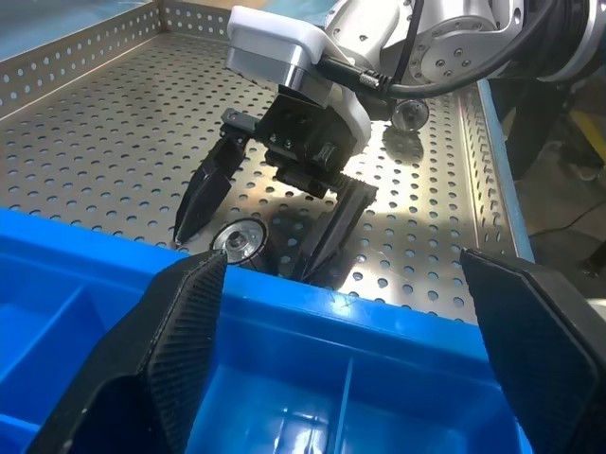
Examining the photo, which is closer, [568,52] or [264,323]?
[264,323]

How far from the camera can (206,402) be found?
6.23 inches

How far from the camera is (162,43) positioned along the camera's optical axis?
1.588 feet

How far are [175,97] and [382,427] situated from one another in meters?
0.36

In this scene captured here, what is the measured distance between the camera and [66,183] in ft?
0.88

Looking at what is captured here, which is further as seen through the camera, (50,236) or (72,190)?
(72,190)

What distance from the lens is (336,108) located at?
0.20m

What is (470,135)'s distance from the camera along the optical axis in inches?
13.86

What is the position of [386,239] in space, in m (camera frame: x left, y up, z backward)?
(-0.057, -0.007, -0.247)

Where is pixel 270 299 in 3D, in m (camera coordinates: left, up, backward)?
(0.011, -0.025, -0.135)

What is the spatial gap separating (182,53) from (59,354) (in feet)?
1.39

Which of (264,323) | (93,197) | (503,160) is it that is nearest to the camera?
(264,323)

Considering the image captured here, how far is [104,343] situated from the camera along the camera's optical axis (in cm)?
6.3

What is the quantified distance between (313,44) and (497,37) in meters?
0.13

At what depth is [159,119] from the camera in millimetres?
344

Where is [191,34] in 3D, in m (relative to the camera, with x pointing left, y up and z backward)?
(0.152, 0.271, -0.506)

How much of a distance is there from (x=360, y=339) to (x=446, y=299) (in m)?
0.11

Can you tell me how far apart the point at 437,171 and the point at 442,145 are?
0.155 ft

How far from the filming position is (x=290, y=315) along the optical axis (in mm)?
135

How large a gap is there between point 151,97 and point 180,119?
0.182 feet

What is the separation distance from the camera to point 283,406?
0.16m

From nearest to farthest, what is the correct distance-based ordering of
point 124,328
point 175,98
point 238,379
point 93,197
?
1. point 124,328
2. point 238,379
3. point 93,197
4. point 175,98

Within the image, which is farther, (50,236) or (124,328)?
(50,236)
